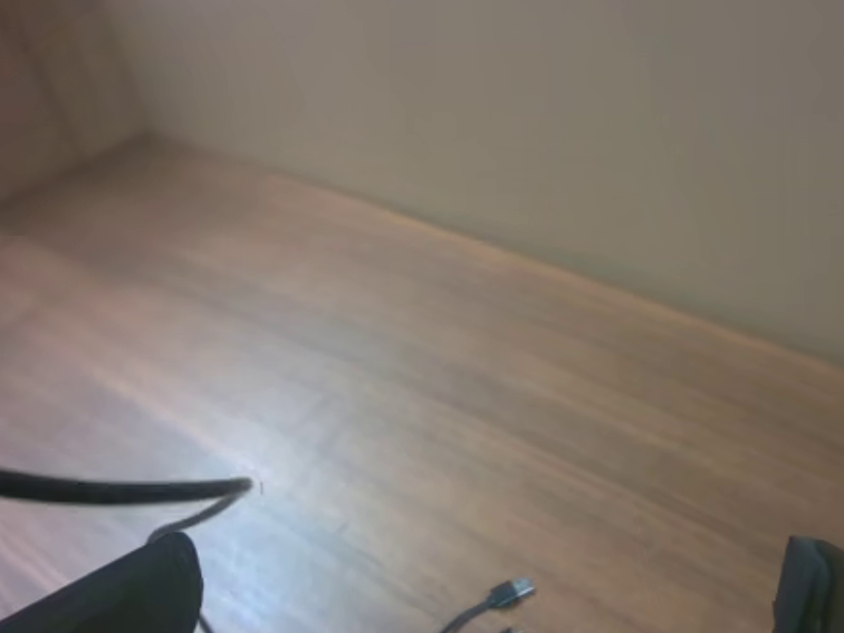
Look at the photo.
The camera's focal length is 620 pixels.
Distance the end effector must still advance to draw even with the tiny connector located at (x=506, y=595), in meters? That'd be 0.257 meters.
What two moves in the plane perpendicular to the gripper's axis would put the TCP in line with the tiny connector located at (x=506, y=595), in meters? Go 0.005 meters right and 0.282 meters down.
